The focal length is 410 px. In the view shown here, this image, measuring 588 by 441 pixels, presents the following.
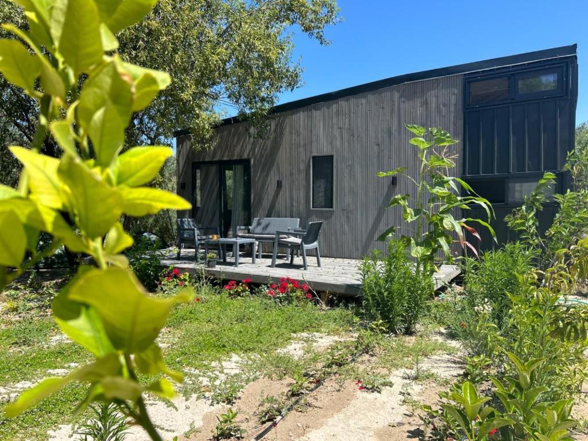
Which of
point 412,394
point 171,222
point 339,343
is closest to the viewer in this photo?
point 412,394

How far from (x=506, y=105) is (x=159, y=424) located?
6978mm

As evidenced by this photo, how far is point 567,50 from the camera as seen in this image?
6281 millimetres

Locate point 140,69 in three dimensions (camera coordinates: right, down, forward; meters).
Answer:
(-0.14, -0.14, 0.37)

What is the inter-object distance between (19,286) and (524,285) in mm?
7218

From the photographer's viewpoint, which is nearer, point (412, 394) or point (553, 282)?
point (553, 282)

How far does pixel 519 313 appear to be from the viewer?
2.34 meters

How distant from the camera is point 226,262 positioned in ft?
23.5

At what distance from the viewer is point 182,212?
34.4 feet

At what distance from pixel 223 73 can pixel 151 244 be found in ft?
11.0

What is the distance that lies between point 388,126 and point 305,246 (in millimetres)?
3002

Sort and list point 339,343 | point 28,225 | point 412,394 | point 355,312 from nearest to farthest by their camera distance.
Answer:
point 28,225 → point 412,394 → point 339,343 → point 355,312

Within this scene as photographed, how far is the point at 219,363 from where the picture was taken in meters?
3.36

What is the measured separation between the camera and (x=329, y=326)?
4.38m

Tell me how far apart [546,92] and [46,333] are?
7.81 meters

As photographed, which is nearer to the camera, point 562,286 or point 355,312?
point 562,286

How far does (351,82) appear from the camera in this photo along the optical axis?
27.1 ft

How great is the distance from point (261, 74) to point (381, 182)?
123 inches

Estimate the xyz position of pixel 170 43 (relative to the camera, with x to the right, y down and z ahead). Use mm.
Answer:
(-1931, -2769, 6363)

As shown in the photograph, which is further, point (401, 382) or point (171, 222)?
point (171, 222)

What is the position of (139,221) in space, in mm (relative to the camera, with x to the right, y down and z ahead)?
(-4550, 42, 11977)

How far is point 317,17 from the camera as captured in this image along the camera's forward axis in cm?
883

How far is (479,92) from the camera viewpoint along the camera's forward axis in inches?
278
